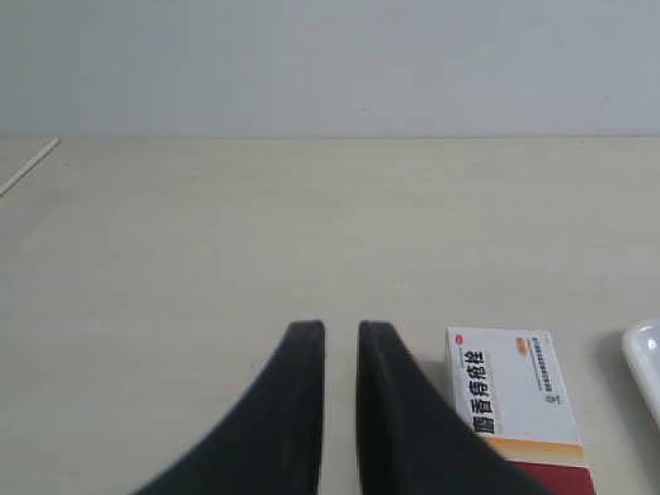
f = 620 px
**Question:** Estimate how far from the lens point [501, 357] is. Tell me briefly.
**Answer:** From where the picture was taken, point [501, 357] is about 35.2 centimeters away.

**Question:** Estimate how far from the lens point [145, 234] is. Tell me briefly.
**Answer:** From where the picture was taken, point [145, 234] is about 54.2 centimeters away.

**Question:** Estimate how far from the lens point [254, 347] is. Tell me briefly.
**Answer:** From where the picture was taken, point [254, 347] is about 41.5 centimeters away.

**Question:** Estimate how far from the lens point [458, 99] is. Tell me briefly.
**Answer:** From where the picture was taken, point [458, 99] is about 66.9 centimeters away.

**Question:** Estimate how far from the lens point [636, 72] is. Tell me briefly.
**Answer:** From where the picture was taken, point [636, 72] is about 63.9 centimeters away.

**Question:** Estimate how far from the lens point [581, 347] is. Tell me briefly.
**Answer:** From where the picture was taken, point [581, 347] is about 39.8 centimeters away.

